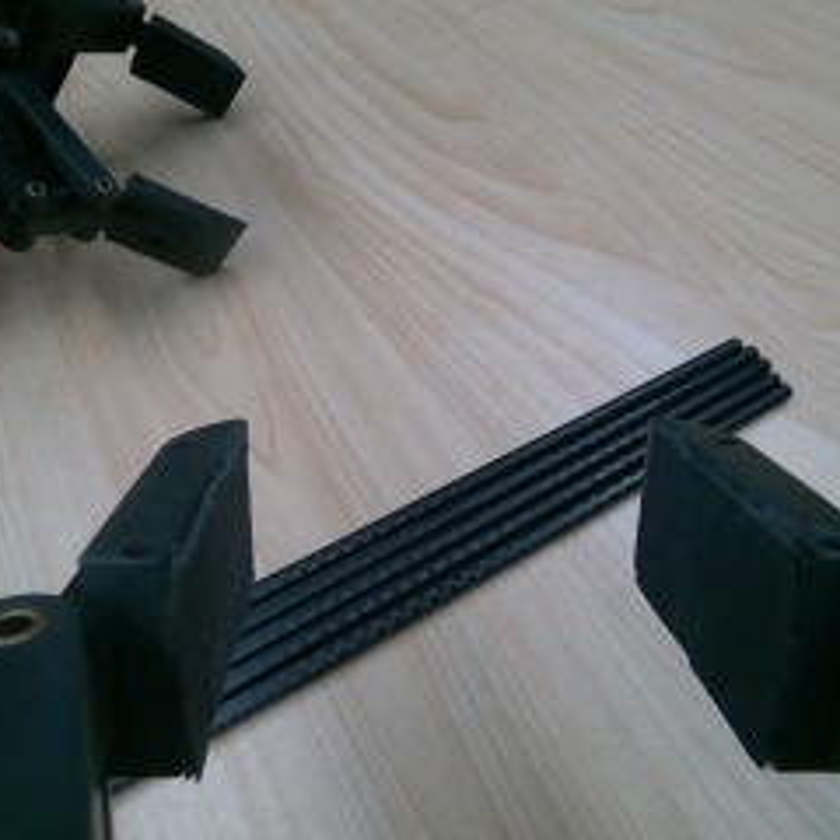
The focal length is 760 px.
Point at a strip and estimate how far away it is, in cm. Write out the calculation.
Pixel: (516, 509)
Edge pixels: (459, 480), (507, 565)
Size in pixels = √((507 - 459)² + (565 - 480)²) = 98 px
True size ≈ 2.5 cm
Depth = focal length × true size / size in pixels = 760 × 2.5 / 98 = 19.4 cm
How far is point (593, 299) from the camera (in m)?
0.229
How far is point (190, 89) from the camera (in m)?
0.303
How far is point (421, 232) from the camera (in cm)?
25.6
